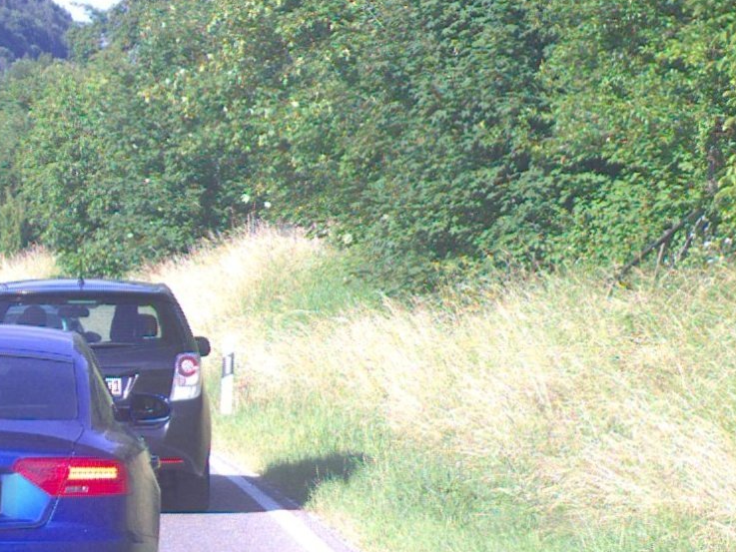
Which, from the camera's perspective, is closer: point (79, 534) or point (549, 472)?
point (79, 534)

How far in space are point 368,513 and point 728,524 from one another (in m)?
5.80

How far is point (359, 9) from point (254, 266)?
87.1 ft

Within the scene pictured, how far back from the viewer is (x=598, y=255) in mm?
44820

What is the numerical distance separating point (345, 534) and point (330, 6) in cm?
3218

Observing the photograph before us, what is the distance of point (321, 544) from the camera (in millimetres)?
20911

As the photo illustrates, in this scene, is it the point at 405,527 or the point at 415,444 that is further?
the point at 415,444

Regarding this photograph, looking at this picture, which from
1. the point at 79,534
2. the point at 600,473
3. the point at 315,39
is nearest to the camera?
the point at 79,534

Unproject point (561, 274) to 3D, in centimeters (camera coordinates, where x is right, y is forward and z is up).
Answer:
(261, 4609, 2)

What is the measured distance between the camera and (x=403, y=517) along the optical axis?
21.1m

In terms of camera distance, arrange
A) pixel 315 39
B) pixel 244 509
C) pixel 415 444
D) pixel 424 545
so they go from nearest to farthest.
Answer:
pixel 424 545 → pixel 244 509 → pixel 415 444 → pixel 315 39

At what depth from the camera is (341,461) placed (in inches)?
1088

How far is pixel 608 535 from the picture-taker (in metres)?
18.6

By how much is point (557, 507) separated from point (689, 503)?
3.25 metres

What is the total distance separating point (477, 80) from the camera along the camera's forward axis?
4483 centimetres

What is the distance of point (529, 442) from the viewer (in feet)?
81.1

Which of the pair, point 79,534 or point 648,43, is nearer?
point 79,534

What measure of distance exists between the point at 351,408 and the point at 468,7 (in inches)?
557

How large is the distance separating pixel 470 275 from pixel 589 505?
20.1 m

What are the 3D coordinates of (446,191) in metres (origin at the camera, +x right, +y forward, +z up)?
(1.09, 47.76, 1.18)

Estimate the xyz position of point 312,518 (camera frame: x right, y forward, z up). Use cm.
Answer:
(-38, 2311, -163)

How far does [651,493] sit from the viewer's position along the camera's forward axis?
62.5 feet

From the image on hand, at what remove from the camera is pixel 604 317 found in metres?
35.5
